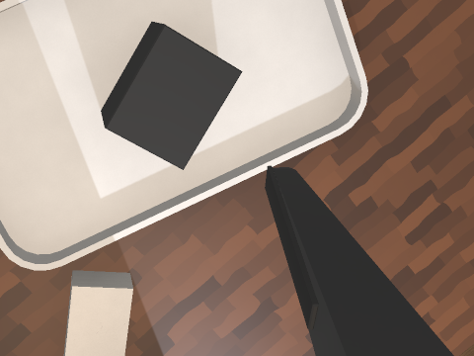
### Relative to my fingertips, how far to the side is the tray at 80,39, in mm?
Approximately 34 mm left.

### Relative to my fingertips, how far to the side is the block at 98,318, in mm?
Approximately 28 mm left.

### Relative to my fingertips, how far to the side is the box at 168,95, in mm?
Approximately 21 mm right.

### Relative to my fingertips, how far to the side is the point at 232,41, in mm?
Approximately 66 mm right.

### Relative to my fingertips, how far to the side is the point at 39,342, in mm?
Approximately 73 mm left.

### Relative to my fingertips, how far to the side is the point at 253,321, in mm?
Approximately 87 mm right.

